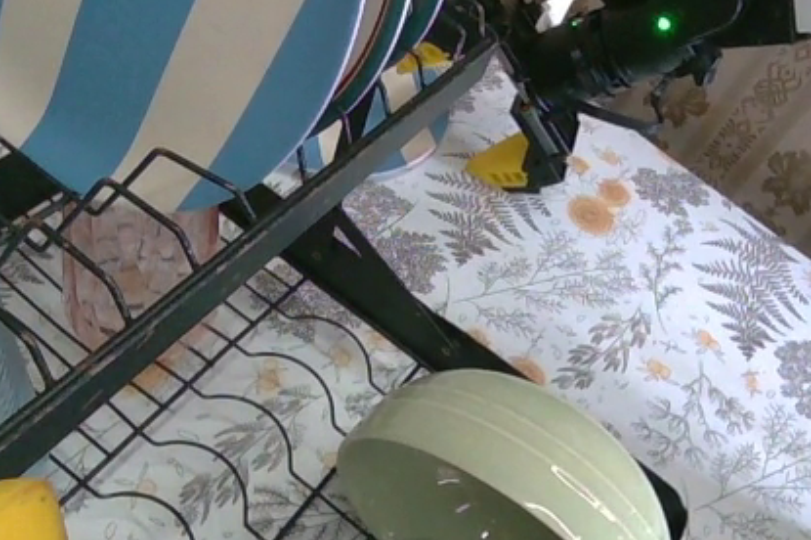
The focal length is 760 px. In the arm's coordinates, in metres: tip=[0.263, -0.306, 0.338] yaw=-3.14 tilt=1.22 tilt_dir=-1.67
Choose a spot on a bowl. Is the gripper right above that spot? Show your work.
Bowl: pixel (495, 494)
Where the gripper would land: below the image
Gap right in the image ≈ 0.068 m
Gap up in the image ≈ 0.079 m
Image right, in the arm's axes = (cos(yaw), sin(yaw)) = (cos(-3.14), sin(-3.14)) = (-1.000, -0.002)
Image up, in the arm's axes = (-sin(yaw), cos(yaw)) = (0.002, -1.000)
Move = gap right × image right + gap up × image up = 0.068 × (-1.000, -0.002) + 0.079 × (0.002, -1.000) = (-0.068, -0.079) m
Target = tip + move = (0.263, -0.306) + (-0.068, -0.079) = (0.195, -0.385) m
Distance to move = √((-0.068)² + (-0.079)²) = 0.104 m
Lined up (within 0.02 m)? 0.104 ≥ 0.02, so no
